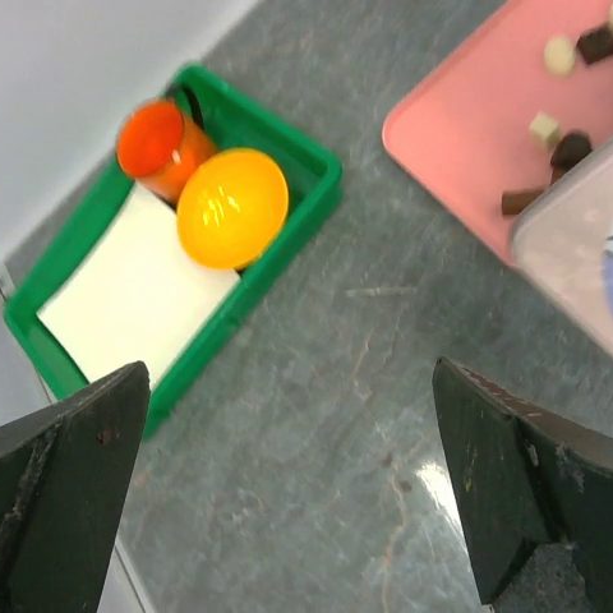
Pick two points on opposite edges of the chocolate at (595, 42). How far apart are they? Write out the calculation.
True span ≈ 2.7 cm
Opposite edges: (591, 31), (602, 59)
Span in pixels = √((602 − 591)² + (59 − 31)²) = 30 px
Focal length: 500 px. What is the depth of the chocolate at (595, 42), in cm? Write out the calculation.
Depth = focal length × true span / span in pixels = 500 × 2.7 / 30 = 45.0 cm
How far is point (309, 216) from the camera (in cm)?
46.2
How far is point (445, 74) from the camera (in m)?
0.49
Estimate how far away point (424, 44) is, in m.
0.51
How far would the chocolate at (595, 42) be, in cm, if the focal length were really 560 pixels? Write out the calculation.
Depth = focal length × true span / span in pixels = 560 × 2.7 / 30 = 50.4 cm
